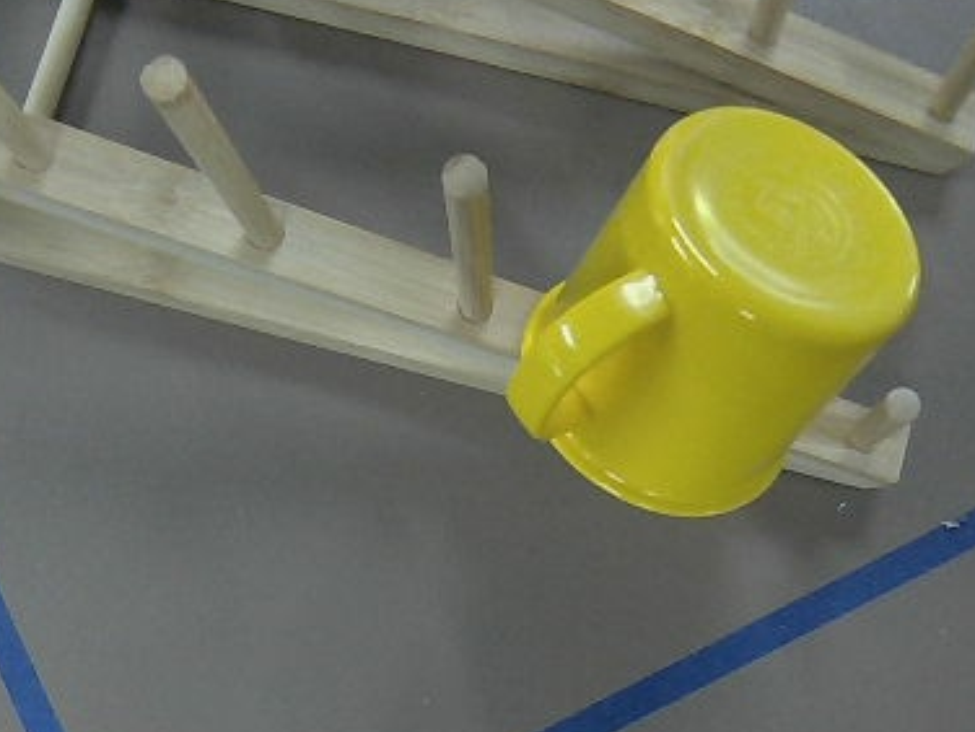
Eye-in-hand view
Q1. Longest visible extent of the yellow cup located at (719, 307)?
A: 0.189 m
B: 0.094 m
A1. B: 0.094 m

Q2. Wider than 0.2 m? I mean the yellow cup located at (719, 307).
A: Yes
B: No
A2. B: No

